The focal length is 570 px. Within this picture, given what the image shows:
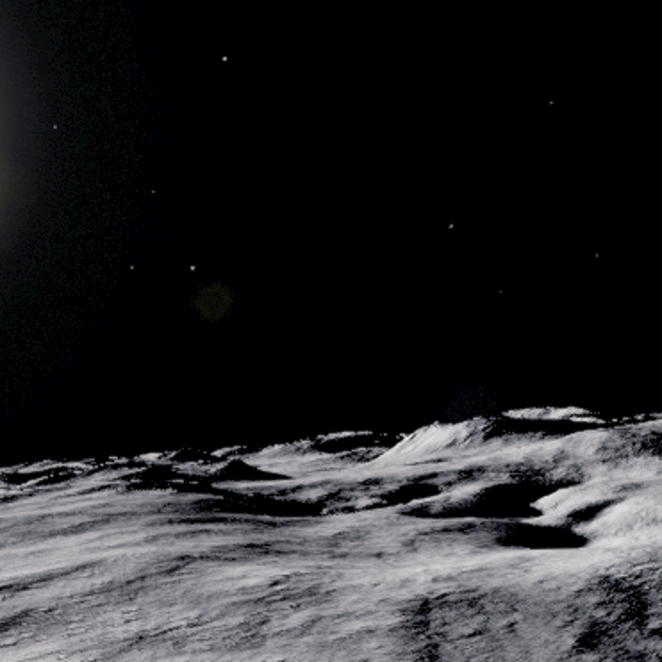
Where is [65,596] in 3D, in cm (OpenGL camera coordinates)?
(-3160, -3210, -6620)

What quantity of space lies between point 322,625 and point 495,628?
14.5 metres

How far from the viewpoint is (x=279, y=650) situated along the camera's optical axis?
144 ft

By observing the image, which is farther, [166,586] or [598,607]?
[166,586]

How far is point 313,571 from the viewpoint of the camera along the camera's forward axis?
7294 cm

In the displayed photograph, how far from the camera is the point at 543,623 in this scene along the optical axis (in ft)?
150

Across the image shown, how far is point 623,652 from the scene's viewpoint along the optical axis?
130 feet

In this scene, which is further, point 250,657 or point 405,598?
point 405,598

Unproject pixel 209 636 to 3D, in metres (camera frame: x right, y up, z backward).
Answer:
(-10.58, -26.92, -48.51)

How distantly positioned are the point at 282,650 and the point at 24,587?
153 feet

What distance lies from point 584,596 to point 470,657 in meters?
17.1

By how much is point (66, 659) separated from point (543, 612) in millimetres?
40697

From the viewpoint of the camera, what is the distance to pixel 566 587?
2129 inches

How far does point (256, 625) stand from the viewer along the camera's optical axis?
50.0 m

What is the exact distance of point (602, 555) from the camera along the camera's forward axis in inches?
2668

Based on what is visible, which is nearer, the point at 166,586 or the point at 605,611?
the point at 605,611

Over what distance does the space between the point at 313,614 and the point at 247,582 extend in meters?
16.4

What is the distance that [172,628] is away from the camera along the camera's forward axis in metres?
51.5

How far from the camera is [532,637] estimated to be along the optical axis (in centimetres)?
4311

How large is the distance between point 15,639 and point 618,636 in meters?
53.8

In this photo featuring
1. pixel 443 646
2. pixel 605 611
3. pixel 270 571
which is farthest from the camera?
pixel 270 571

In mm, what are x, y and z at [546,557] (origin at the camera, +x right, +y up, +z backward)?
(27778, -29838, -72871)

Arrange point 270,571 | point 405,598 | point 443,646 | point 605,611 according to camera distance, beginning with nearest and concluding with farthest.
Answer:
point 443,646 → point 605,611 → point 405,598 → point 270,571
